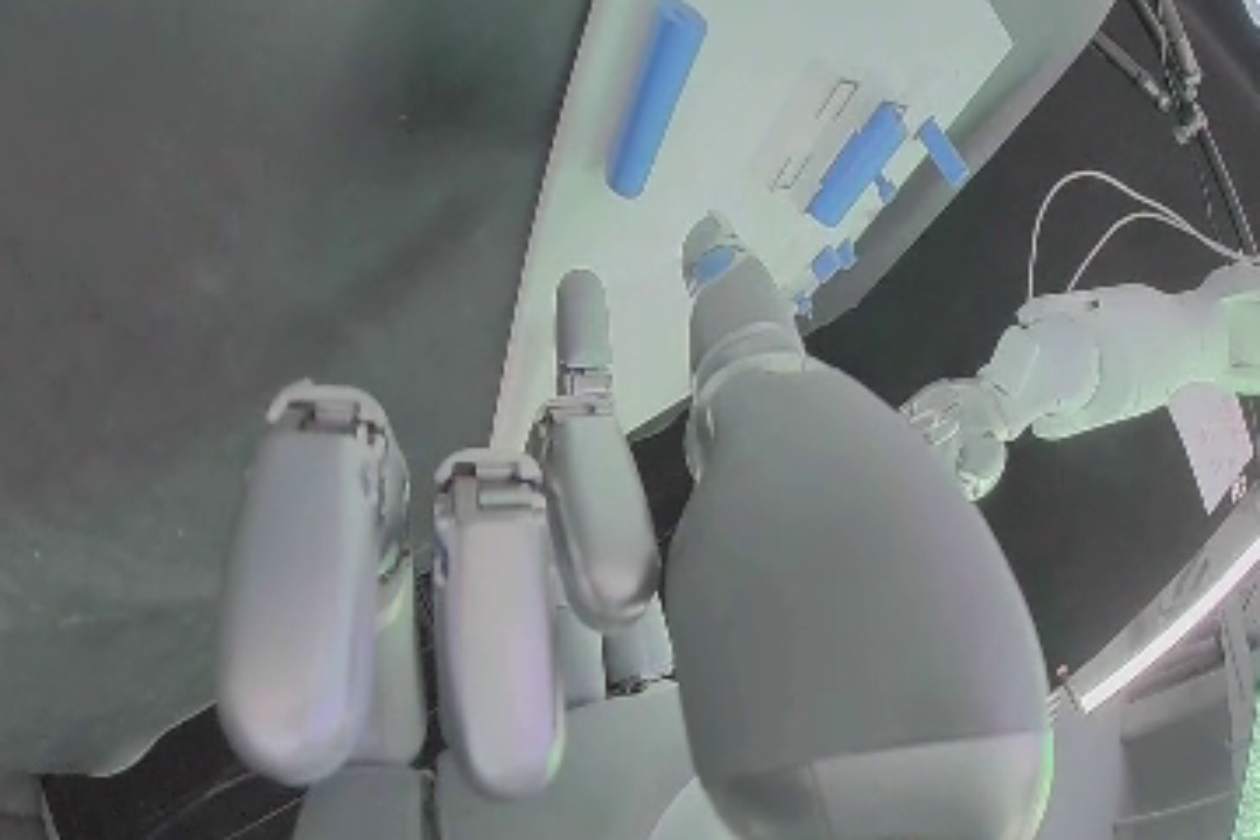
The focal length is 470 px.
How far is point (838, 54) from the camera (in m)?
0.170
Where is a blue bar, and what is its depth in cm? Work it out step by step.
Position in the image: (652, 96)
Edge pixels: (627, 197), (683, 6)
Apparent size = √((683 - 627)² + (197 - 6)²) = 199 px
Physical size ≈ 4.8 cm
Distance from the camera = focal length × physical size / apparent size = 470 × 4.8 / 199 = 11.3 cm
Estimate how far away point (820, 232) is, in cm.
33.8
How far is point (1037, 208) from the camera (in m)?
0.629
